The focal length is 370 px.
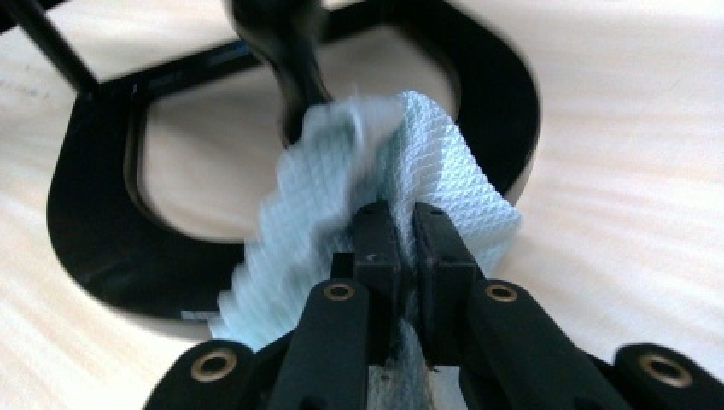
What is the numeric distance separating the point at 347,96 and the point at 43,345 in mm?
192

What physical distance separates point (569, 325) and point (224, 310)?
4.47 inches

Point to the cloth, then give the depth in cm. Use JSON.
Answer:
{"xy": [427, 154], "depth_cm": 11.3}

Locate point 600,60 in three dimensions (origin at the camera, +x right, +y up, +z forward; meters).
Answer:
(0.139, 0.084, 0.215)

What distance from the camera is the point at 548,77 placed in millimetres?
212

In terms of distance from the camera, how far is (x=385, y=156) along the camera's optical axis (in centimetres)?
11.3

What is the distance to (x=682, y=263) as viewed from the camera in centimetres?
13.3

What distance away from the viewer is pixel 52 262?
182 mm

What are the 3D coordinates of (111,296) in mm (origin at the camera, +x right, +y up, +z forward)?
(-101, -37, 149)

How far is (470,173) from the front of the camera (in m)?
0.118

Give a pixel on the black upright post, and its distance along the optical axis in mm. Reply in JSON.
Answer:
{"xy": [286, 52], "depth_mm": 135}

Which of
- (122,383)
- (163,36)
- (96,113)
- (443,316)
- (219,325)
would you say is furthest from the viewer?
(163,36)

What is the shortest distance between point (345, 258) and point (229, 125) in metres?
0.174

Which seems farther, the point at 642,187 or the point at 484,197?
the point at 642,187

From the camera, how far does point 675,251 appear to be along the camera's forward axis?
0.136m

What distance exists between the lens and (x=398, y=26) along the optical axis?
272mm

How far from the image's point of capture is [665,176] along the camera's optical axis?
0.157 m

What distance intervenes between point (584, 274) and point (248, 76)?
0.239 meters

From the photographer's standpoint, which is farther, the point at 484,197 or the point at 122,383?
the point at 122,383
